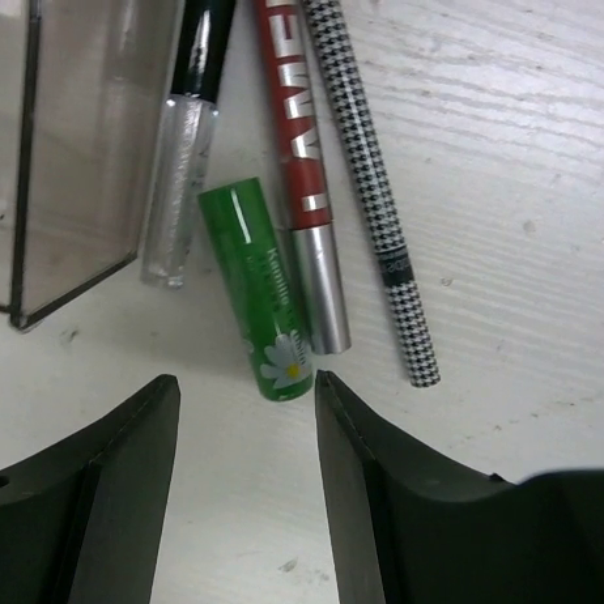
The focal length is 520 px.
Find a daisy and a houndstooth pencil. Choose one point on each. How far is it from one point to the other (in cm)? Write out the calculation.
Daisy: at (284, 361), depth: about 15.4 cm
Houndstooth pencil: at (371, 196), depth: about 14.9 cm
Difference in the image plane: about 5.4 cm
Depth difference = 15.4 - 14.9 = 0.5 cm
Distance = sqrt(difference in the image plane^2 + depth difference^2) = sqrt(5.4^2 + 0.5^2) = 5.4 cm
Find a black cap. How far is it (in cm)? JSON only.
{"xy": [203, 52], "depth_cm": 14.0}
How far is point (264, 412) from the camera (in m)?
0.179
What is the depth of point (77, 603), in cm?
7.1
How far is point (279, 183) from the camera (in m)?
0.155
